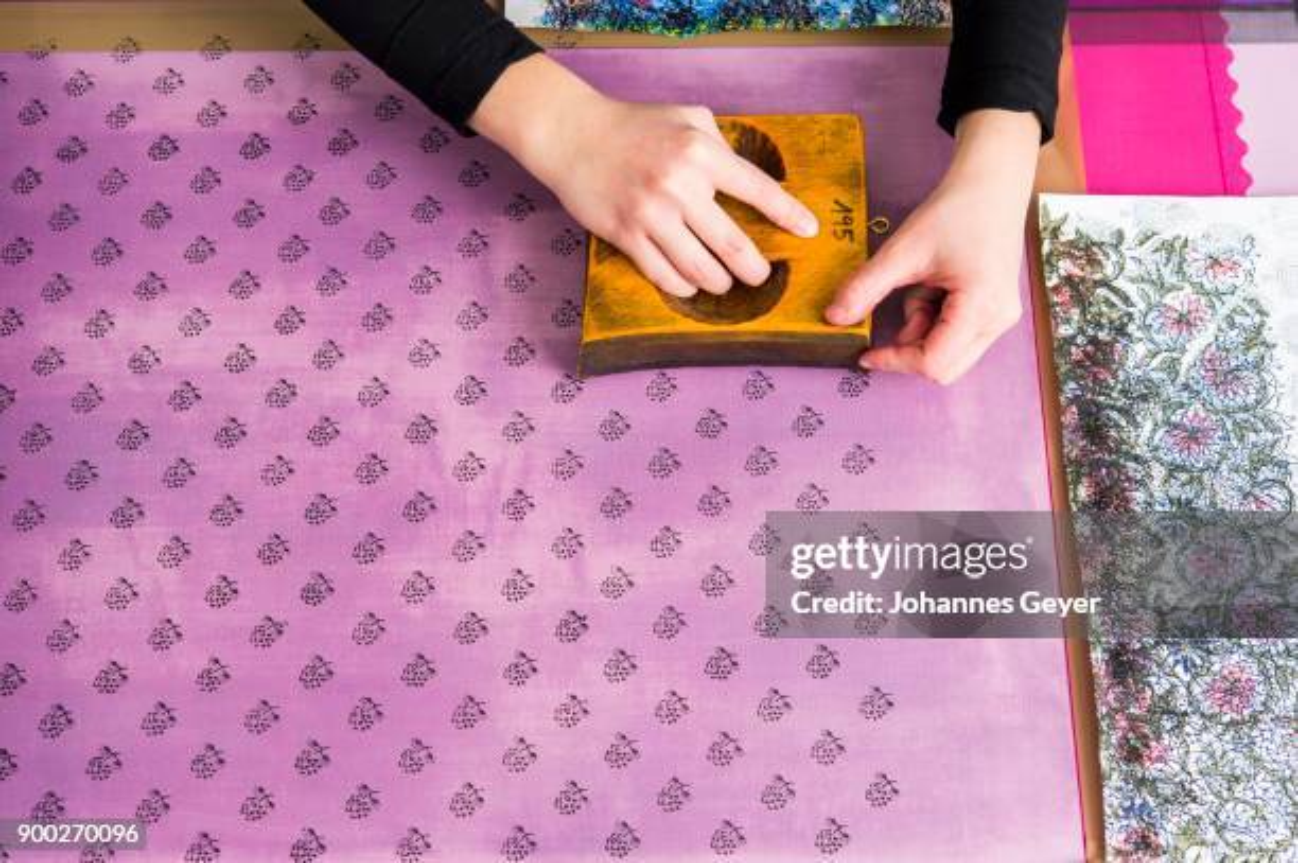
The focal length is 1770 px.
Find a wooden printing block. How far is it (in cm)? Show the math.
Position in the image: (745, 308)
Endpoints: (582, 374), (864, 172)
Apparent span = sqrt((864 - 582)^2 + (374 - 172)^2) = 347 px
Actual span ≈ 20.0 cm
Distance from the camera = focal length * actual span / apparent span = 1770 * 20.0 / 347 = 102.0 cm
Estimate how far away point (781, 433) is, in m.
1.044
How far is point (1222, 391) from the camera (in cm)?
105.2
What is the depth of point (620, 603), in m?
1.020
